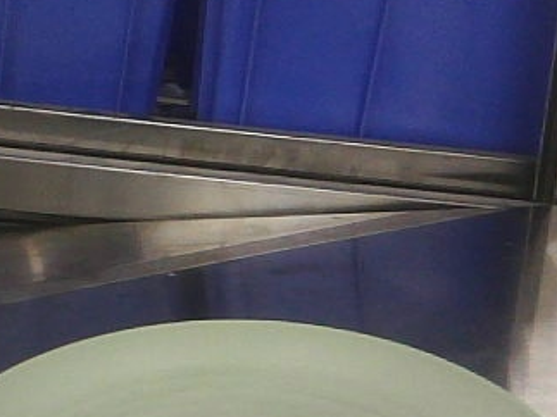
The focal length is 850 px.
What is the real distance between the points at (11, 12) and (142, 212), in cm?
21.2
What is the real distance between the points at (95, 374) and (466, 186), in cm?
43.8
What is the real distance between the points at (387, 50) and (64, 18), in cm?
26.3
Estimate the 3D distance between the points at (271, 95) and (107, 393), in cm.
39.7
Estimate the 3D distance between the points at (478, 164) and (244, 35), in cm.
21.7
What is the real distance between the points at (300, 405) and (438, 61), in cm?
43.2
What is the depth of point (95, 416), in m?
0.36
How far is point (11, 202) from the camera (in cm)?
61.6
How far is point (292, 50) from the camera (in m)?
0.67
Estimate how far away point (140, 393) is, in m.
0.37
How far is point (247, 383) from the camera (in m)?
0.38
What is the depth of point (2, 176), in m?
0.61
